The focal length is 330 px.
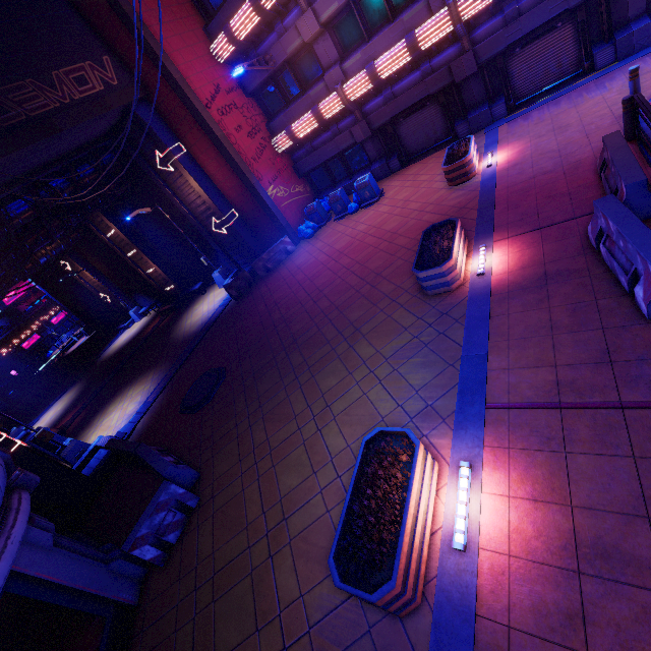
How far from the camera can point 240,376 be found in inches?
442

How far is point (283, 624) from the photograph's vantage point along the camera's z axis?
16.4 feet

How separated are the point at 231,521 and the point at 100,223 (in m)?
22.8

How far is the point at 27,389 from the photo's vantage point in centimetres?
3816

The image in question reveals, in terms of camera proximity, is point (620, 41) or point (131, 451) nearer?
point (131, 451)

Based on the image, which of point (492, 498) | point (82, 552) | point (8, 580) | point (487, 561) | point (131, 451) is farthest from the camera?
point (131, 451)

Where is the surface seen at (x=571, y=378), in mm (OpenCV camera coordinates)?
(3871, 841, 5129)

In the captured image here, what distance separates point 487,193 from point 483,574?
1024 centimetres

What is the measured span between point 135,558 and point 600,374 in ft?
32.4

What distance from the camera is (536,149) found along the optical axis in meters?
10.7

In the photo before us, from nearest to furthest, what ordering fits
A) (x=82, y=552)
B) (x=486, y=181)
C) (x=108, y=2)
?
(x=82, y=552) → (x=486, y=181) → (x=108, y=2)

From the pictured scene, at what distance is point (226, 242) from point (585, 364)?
1796 centimetres

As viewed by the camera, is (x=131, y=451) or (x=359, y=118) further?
(x=359, y=118)

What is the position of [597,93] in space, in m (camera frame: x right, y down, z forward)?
(9.23, -7.89, 11.05)

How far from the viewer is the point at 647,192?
6.09m

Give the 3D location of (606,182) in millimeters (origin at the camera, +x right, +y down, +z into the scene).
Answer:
(6268, -3185, 7254)

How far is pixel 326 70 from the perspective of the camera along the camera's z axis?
50.7ft

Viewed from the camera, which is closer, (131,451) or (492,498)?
(492,498)

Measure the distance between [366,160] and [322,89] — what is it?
13.4 ft

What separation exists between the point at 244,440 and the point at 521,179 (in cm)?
1117

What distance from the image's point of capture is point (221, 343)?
14.4 m

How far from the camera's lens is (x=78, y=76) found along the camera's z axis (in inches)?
501

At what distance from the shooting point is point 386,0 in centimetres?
1305
